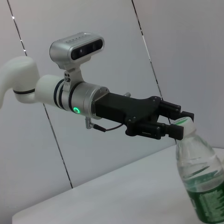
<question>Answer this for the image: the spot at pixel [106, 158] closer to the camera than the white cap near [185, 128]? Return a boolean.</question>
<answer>false</answer>
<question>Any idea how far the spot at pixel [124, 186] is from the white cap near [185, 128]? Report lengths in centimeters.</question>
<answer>39.4</answer>
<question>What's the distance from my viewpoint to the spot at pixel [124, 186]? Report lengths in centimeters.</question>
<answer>75.2</answer>
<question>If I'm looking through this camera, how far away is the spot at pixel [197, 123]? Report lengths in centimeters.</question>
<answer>87.9</answer>
